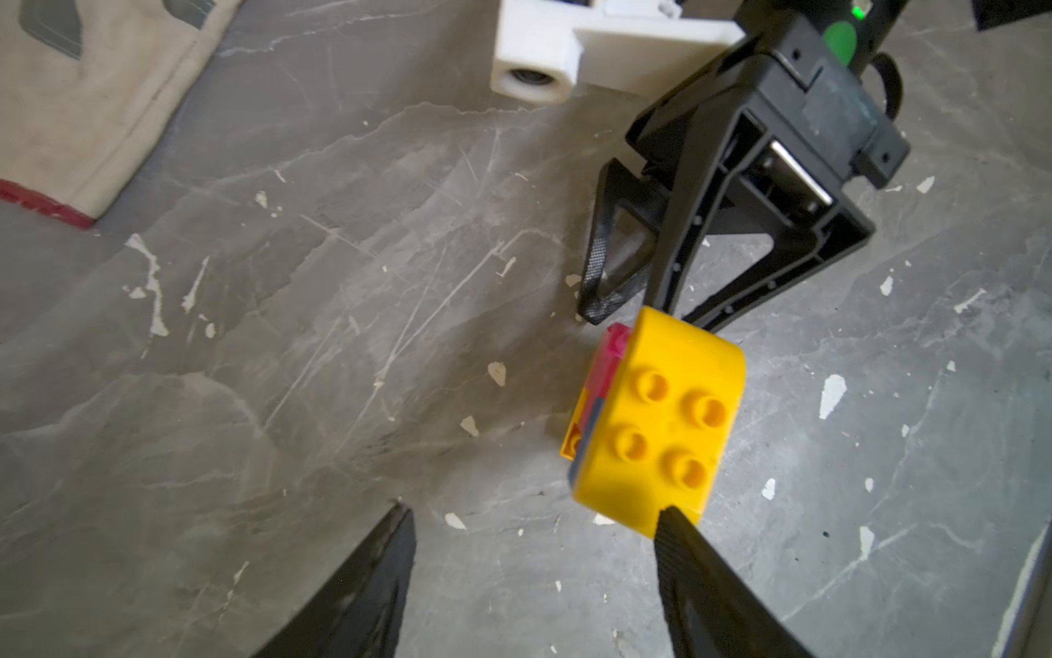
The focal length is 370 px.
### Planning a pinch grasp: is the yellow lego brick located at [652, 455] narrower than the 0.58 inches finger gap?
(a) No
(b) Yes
(a)

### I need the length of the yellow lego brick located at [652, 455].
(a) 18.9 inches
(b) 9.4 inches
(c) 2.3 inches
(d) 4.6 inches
(c)

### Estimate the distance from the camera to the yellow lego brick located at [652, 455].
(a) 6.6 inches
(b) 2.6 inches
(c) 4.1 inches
(c)

